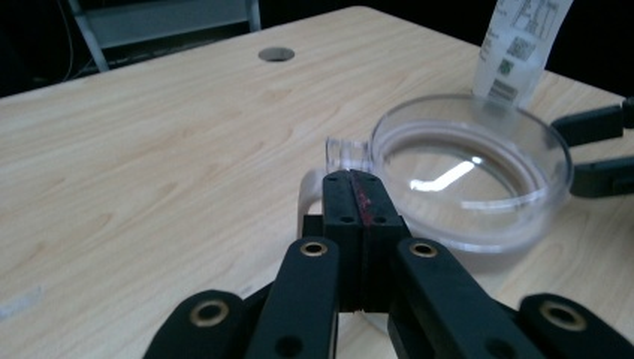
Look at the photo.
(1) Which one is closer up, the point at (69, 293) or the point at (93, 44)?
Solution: The point at (69, 293)
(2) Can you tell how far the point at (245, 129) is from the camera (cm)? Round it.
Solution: Around 31 cm
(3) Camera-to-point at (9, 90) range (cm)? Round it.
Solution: Around 111 cm
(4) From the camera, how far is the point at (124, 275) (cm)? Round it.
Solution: Around 20 cm
